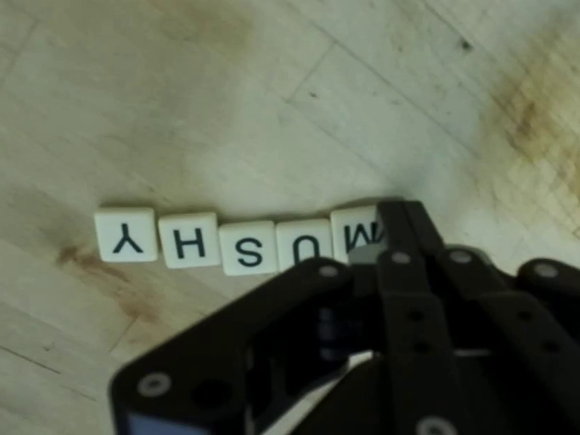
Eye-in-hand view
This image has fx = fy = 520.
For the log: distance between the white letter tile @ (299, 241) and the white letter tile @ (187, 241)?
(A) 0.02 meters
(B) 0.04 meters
B
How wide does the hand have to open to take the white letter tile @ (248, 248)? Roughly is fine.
0.02 meters.
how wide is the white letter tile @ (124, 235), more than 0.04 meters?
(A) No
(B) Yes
A
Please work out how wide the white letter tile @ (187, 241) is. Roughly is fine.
0.02 meters.
